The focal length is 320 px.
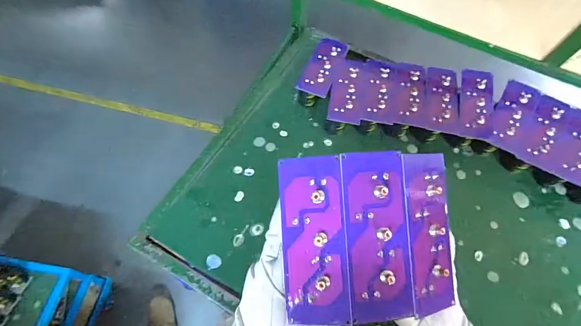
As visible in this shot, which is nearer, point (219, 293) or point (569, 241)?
point (219, 293)

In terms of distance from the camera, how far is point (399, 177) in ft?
0.896

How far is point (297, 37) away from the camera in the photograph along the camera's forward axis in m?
0.699

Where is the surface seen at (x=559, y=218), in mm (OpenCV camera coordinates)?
(433, 90, 514)

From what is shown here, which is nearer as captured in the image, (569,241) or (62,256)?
(569,241)

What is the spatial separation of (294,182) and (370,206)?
0.217 feet

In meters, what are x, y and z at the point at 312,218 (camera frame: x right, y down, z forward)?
(0.019, 0.047, 0.270)

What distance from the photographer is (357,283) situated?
26.2 centimetres

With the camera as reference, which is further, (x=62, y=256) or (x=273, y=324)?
(x=62, y=256)

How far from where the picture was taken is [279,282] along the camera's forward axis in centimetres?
27.4

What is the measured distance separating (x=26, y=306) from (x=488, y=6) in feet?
4.470

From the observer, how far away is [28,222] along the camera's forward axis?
4.905ft

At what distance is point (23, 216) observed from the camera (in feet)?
4.884

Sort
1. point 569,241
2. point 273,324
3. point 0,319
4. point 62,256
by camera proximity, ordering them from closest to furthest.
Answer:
point 273,324
point 569,241
point 0,319
point 62,256

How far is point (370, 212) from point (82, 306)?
125.7 cm

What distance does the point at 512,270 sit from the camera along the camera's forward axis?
47.3 centimetres

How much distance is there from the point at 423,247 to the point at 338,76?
37.5cm

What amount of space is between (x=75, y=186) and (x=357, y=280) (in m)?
1.716

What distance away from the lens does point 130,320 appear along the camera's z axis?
4.527 ft

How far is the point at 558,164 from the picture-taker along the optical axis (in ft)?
1.637

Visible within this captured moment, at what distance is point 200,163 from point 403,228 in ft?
1.218

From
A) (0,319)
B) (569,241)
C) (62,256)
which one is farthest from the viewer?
(62,256)

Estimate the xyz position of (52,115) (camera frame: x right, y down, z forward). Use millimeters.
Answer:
(-1150, -230, 1574)
